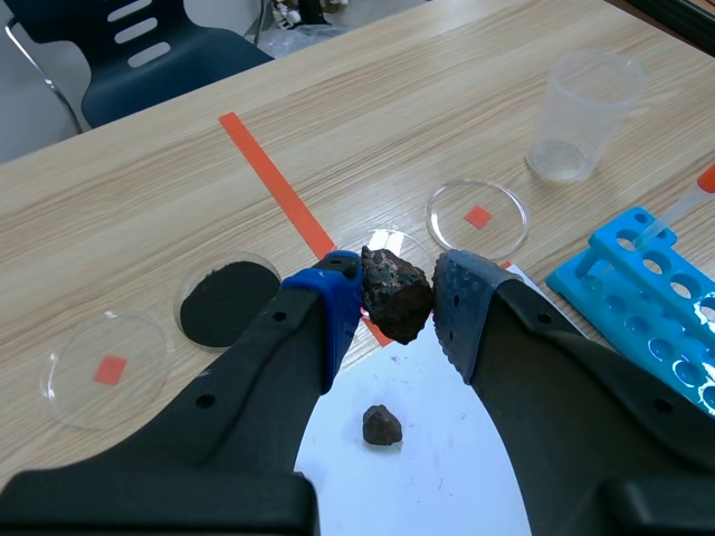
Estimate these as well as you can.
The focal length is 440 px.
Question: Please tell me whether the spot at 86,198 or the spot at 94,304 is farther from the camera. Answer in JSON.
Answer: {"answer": "spot at 86,198"}

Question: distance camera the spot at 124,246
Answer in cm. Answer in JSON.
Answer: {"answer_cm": 39.2}

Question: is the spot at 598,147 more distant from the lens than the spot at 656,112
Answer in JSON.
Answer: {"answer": false}

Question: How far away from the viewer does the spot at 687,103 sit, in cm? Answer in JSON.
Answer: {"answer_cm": 48.4}

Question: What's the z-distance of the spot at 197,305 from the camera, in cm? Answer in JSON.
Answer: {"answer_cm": 35.6}

